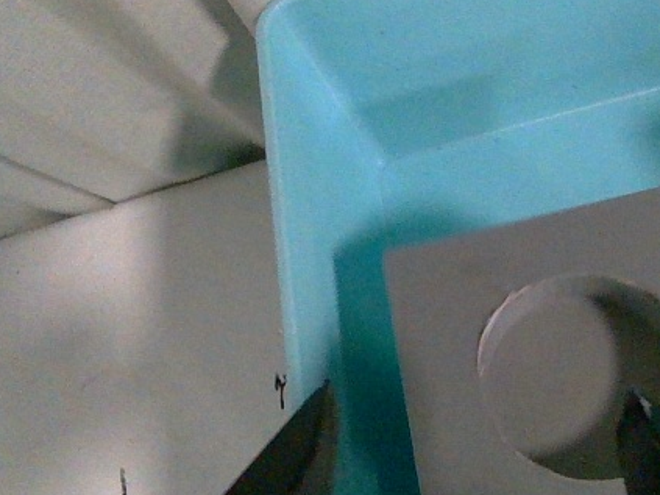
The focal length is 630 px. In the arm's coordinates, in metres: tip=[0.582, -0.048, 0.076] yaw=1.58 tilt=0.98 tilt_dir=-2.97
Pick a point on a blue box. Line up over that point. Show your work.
Blue box: pixel (643, 35)
Where the gripper would land: (495, 449)
Offset right in the picture ~ 0.060 m
Offset up in the picture ~ 0.157 m
Picture right, in the arm's axes = (cos(yaw), sin(yaw)) = (cos(1.58), sin(1.58)) = (-0.009, 1.000)
Picture up, in the arm's axes = (-sin(yaw), cos(yaw)) = (-1.000, -0.009)
Move = offset right * picture right + offset up * picture up = 0.060 * (-0.009, 1.000) + 0.157 * (-1.000, -0.009) = (-0.158, 0.059) m
Target = tip + move = (0.582, -0.048) + (-0.158, 0.059) = (0.424, 0.011) m
Distance to move = sqrt((-0.158)**2 + 0.059**2) = 0.169 m
Lined up before moving (within 0.02 m)? 0.169 >= 0.02, so no
